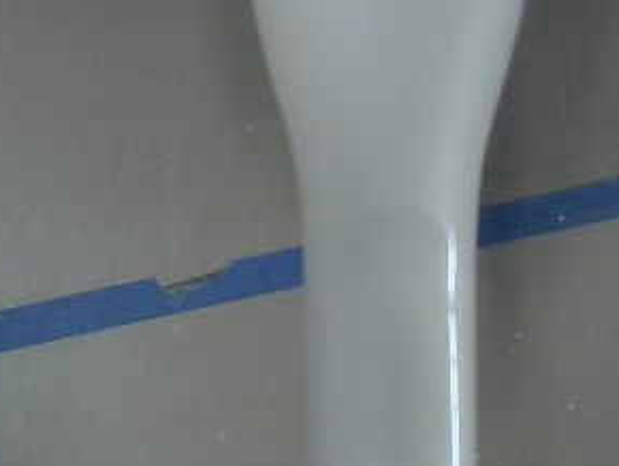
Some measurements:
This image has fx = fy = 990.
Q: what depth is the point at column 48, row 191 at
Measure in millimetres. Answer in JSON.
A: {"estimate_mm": 206}
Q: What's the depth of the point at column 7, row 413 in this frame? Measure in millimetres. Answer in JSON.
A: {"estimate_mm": 223}
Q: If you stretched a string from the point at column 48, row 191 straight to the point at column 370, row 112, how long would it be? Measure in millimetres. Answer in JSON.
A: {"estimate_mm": 99}
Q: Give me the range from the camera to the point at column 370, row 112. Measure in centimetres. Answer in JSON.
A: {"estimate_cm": 13}
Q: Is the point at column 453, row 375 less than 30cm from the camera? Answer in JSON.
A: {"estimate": true}
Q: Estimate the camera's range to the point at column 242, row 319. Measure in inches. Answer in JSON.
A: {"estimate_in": 9}
